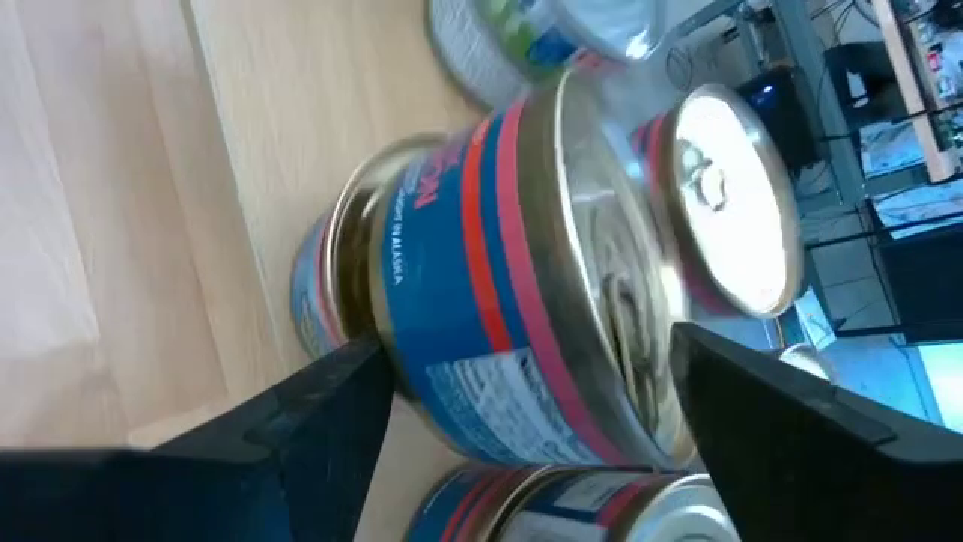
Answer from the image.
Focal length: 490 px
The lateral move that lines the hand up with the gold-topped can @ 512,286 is 0.5 centimetres left.
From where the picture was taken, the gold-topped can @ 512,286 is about 8.1 centimetres away.
